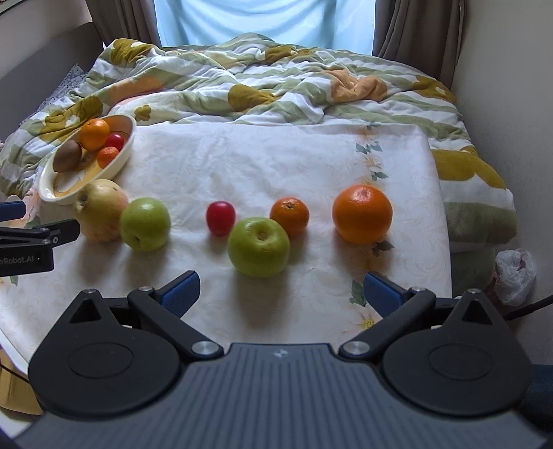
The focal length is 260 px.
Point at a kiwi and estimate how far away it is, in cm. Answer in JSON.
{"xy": [68, 155], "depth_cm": 29.6}
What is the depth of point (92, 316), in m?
0.071
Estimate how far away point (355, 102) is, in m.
0.730
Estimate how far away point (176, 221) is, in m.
0.257
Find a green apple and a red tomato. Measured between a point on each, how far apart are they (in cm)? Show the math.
Green apple: at (258, 245), depth ≈ 18.9 cm
Red tomato: at (219, 214), depth ≈ 23.5 cm
Offset across the image ≈ 4.5 cm
Depth offset = 23.5 − 18.9 = 4.6 cm
Total distance = √(offset across the image² + depth offset²) = √(4.5² + 4.6²) = 6.4 cm
